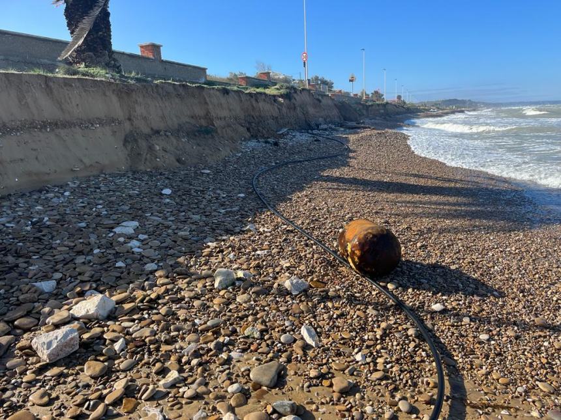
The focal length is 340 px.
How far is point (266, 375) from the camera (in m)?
2.922
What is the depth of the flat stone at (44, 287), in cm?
386.3
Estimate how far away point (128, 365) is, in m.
2.922
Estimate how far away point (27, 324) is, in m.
3.299
